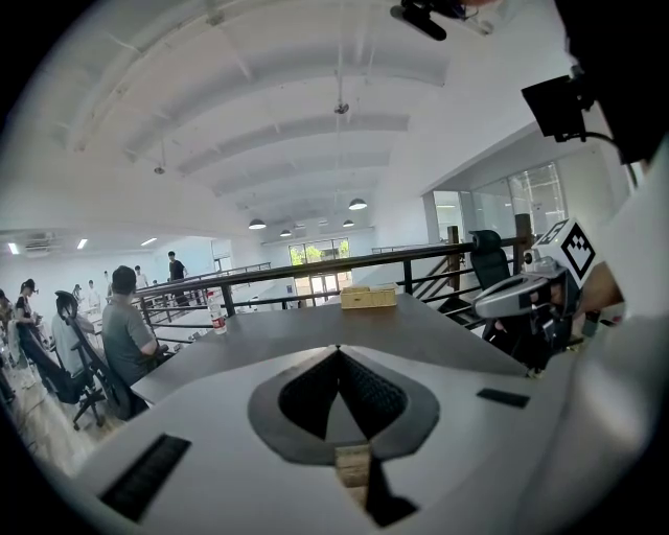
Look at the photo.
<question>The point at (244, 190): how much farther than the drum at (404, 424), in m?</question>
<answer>not in frame</answer>
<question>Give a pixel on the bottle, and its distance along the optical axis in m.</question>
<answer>(217, 315), 0.69 metres</answer>
